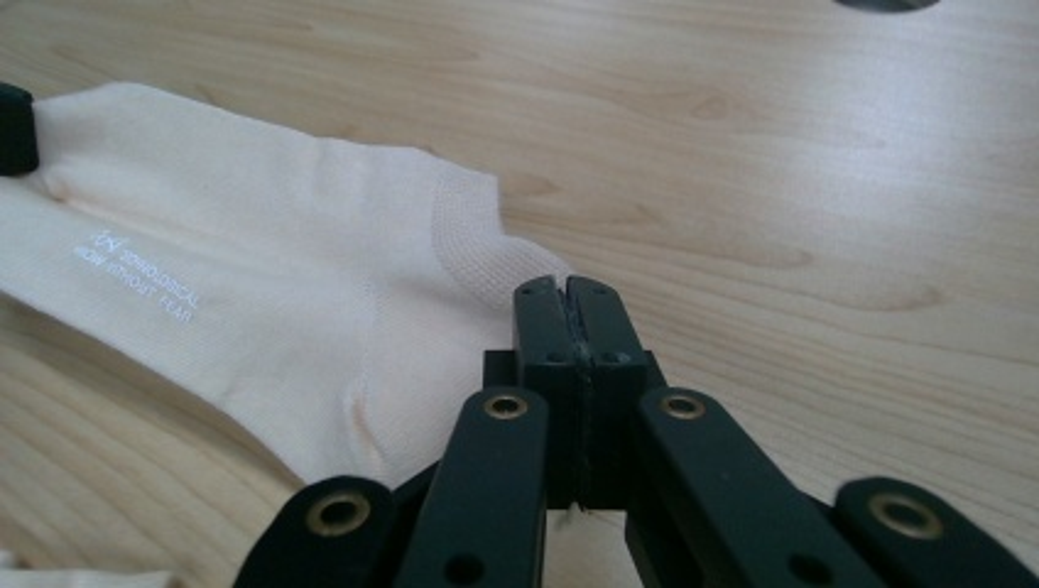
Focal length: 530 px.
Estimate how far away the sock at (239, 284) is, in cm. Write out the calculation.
Physical size ≈ 8.2 cm
Edge pixels: (178, 383), (331, 140)
Apparent size = √((331 - 178)² + (383 - 140)²) = 287 px
Distance from the camera = focal length · physical size / apparent size = 530 · 8.2 / 287 = 15.1 cm
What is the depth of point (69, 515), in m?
0.142
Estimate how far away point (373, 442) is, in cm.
11.5
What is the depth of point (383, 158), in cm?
15.6
